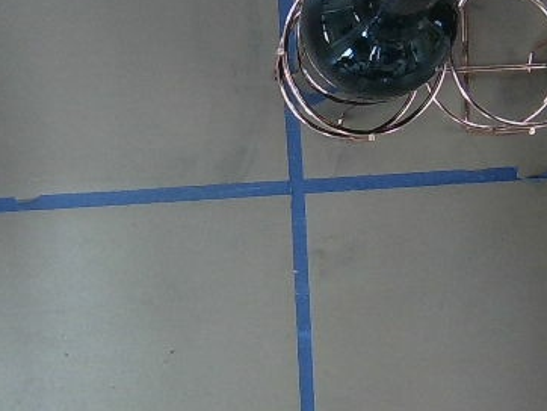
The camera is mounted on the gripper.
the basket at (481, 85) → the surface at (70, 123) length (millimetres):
279
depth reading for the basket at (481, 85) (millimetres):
476
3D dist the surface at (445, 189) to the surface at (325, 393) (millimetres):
166
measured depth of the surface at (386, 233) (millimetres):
482
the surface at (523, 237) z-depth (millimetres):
484
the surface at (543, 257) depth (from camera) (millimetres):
486
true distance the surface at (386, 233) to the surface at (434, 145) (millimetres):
69
